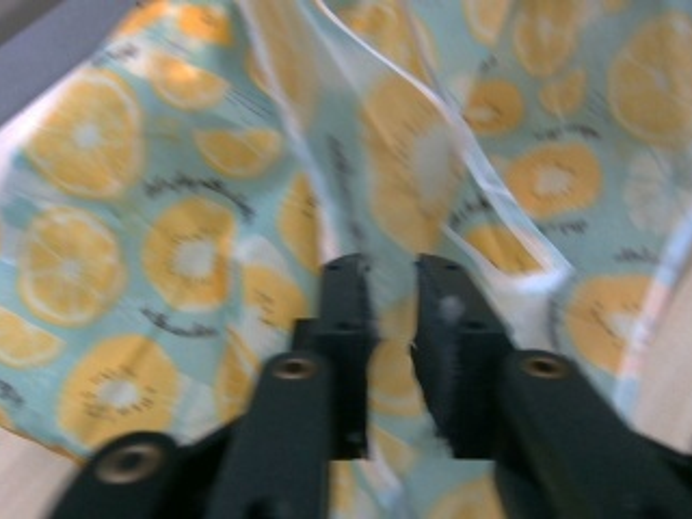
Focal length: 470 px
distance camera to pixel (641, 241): 20.5 centimeters.
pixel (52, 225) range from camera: 20.8 centimeters.
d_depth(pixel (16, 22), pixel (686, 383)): 107.2 centimeters.
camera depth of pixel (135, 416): 19.4 centimeters.
